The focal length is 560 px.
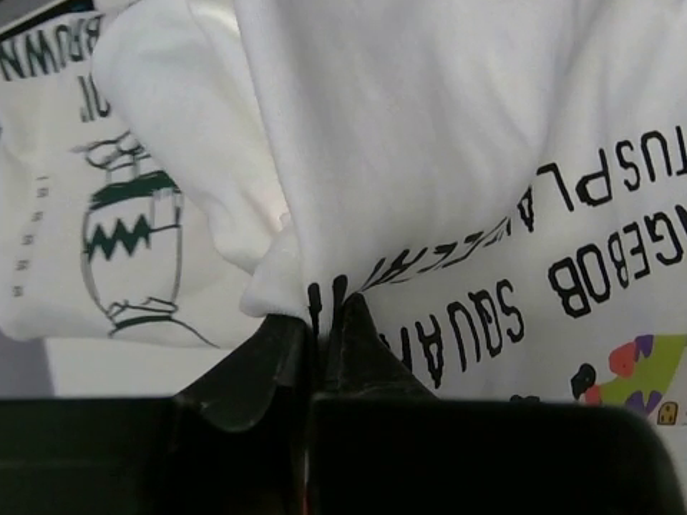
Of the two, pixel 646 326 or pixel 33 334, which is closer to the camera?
pixel 646 326

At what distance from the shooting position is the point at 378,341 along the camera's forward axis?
4.20 inches

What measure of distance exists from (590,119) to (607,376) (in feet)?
0.326

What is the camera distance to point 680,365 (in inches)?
9.13

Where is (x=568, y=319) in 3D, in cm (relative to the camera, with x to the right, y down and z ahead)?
(8.4, 2.3, 20.9)

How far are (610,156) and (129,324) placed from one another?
0.282 meters

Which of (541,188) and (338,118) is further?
(541,188)

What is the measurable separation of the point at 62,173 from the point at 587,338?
1.124 feet

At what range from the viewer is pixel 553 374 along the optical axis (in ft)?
0.686

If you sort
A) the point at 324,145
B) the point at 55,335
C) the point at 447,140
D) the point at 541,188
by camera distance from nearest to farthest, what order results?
the point at 324,145 < the point at 447,140 < the point at 541,188 < the point at 55,335

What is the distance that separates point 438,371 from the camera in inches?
6.74

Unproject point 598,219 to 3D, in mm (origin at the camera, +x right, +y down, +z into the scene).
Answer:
(96, -14, 210)

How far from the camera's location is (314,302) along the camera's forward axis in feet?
0.399

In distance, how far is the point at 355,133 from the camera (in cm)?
14.3

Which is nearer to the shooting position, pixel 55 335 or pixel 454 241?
pixel 454 241

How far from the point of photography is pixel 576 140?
0.205 m

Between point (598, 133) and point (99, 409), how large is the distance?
0.213m

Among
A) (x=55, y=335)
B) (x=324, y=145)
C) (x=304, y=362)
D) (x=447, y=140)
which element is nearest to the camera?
(x=304, y=362)

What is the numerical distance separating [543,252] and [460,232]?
0.049m

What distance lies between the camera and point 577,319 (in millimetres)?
210

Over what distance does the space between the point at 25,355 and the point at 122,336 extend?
0.543ft

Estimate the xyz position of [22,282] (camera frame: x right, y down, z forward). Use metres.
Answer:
(-0.217, 0.017, 0.379)

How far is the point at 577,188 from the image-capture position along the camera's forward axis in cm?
20.7
